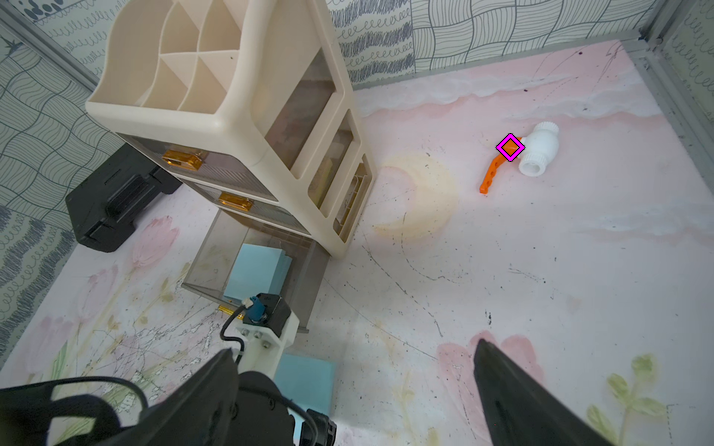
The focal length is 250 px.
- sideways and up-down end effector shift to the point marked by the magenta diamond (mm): right: 219 and up: 13
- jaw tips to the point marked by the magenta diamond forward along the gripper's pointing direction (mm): 296
